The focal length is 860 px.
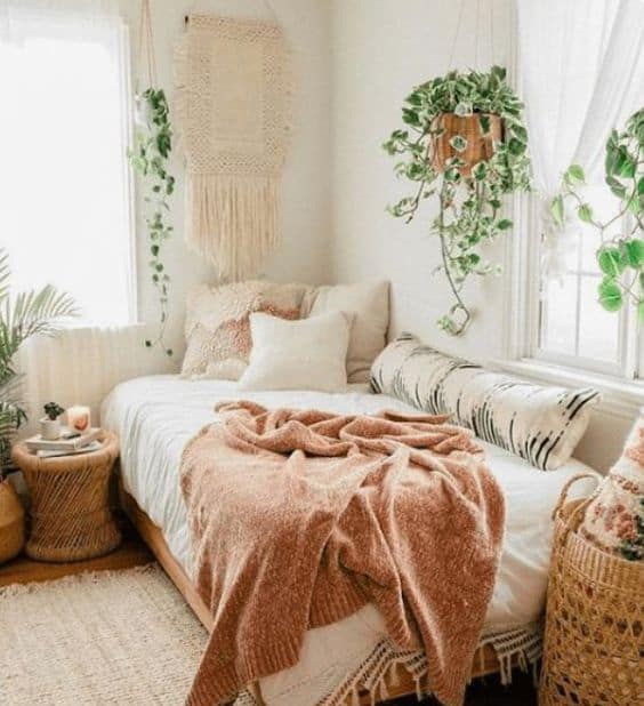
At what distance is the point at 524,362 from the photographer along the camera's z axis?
3.00m

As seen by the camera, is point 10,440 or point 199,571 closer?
point 199,571

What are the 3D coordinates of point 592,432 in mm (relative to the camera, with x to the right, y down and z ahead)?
(821, 241, 2627)

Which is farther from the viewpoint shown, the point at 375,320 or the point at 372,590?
the point at 375,320

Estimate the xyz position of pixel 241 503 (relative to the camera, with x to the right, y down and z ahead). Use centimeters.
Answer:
(-20, 38, 216)

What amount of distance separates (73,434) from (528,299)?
5.99 feet

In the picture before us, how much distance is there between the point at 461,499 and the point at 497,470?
36 cm

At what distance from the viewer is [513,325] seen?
3.03 metres

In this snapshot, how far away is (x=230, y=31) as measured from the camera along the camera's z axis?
392 cm

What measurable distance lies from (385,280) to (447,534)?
190cm

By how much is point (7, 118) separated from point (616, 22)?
2408 mm

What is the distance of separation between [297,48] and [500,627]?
293 centimetres

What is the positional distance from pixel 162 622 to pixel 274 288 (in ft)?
5.44

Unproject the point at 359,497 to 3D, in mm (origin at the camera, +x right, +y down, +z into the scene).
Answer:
(88, 344, 2061)

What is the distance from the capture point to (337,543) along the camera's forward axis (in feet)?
6.42

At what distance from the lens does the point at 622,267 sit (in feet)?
7.63

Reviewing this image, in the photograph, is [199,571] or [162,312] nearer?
[199,571]

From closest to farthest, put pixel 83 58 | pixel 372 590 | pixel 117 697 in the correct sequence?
pixel 372 590
pixel 117 697
pixel 83 58

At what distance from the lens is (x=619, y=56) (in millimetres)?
2316

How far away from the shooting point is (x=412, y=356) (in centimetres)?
331

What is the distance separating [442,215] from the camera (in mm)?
3174

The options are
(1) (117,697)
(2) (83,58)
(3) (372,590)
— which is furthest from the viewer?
(2) (83,58)

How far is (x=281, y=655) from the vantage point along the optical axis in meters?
1.92
